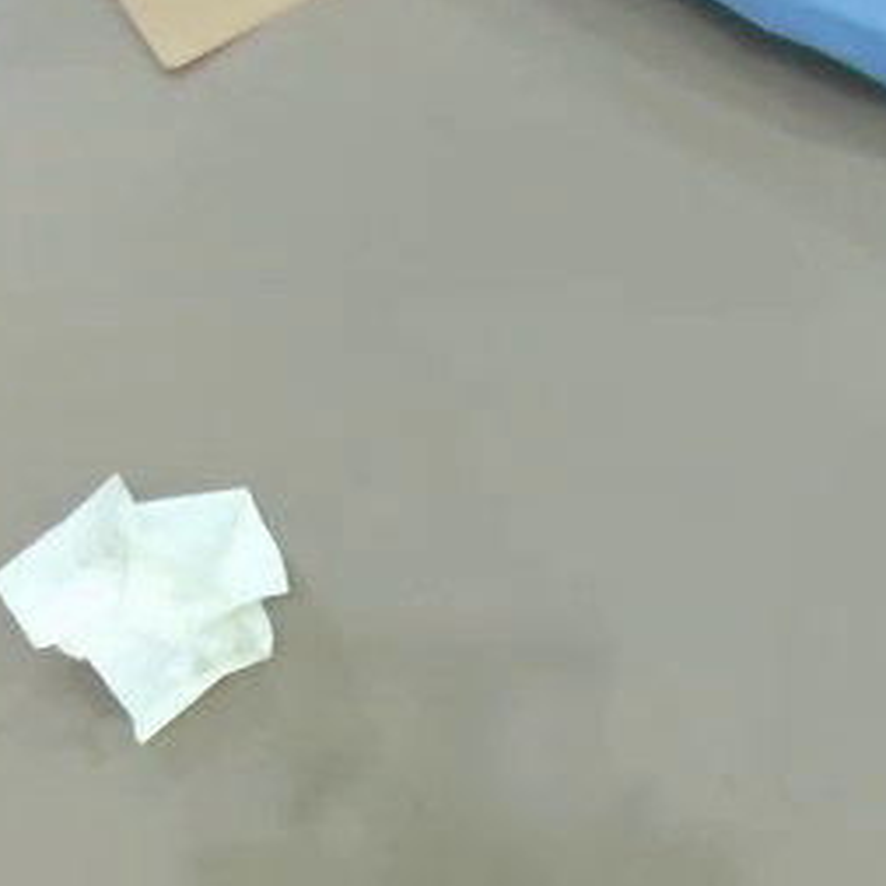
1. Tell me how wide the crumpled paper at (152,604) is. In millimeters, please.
I'd put it at 71 millimeters.
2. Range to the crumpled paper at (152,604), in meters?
It's roughly 0.369 meters from the lens.
